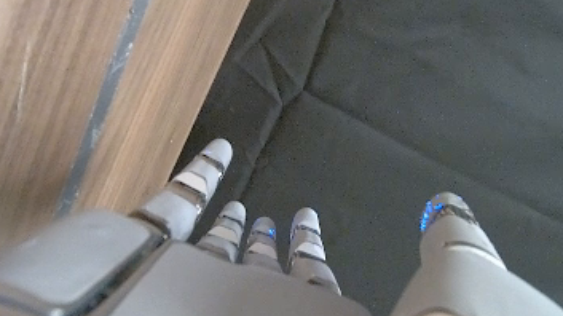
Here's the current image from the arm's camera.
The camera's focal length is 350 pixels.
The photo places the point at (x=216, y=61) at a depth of 42 cm.
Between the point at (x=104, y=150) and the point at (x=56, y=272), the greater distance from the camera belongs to the point at (x=104, y=150).
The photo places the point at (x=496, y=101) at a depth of 45 cm.
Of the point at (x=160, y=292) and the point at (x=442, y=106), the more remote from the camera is the point at (x=442, y=106).
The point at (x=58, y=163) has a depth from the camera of 20 cm.
